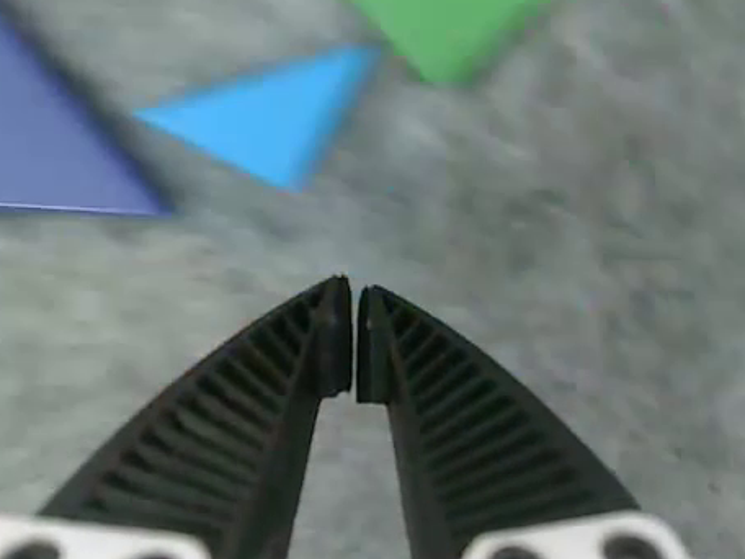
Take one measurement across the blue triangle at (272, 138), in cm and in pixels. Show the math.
Actual size ≈ 2.3 cm
Edges: (254, 75), (286, 187)
Size in the image = √((286 − 254)² + (187 − 75)²) = 116 px
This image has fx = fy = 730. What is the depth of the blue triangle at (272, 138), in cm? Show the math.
Distance = focal length × actual size / size in the image = 730 × 2.3 / 116 = 14.5 cm
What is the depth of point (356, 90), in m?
0.156
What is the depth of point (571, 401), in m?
0.162
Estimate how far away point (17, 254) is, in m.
0.153
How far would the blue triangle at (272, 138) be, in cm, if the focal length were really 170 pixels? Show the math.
Distance = focal length × actual size / size in the image = 170 × 2.3 / 116 = 3.4 cm
